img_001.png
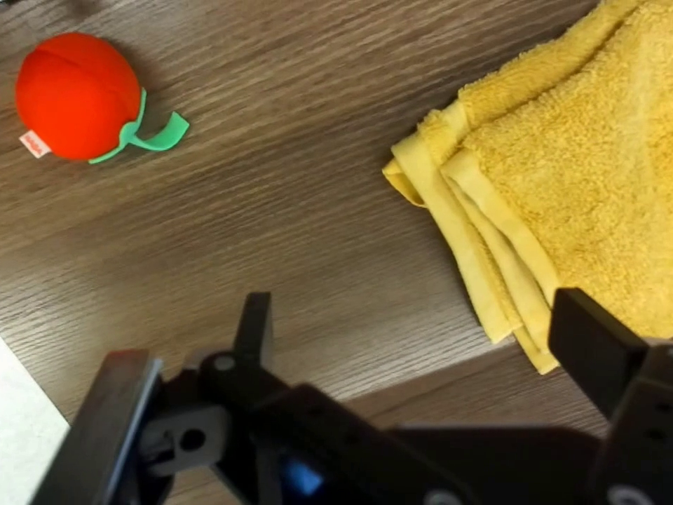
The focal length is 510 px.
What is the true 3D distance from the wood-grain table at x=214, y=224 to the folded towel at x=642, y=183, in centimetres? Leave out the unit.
23.3
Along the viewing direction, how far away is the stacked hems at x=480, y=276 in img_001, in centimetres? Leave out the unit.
29.6
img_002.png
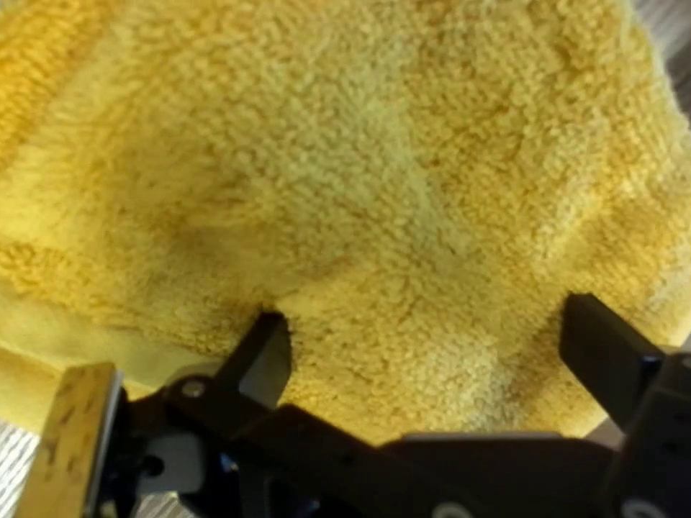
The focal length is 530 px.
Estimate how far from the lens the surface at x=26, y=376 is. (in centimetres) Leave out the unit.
13.5
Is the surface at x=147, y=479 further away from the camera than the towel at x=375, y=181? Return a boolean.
False
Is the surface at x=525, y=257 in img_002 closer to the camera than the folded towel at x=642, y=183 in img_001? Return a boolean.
True
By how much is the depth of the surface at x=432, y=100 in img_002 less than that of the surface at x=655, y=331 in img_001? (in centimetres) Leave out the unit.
19.2
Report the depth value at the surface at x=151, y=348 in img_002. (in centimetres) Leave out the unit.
13.7
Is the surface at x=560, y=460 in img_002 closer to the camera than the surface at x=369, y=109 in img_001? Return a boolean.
True
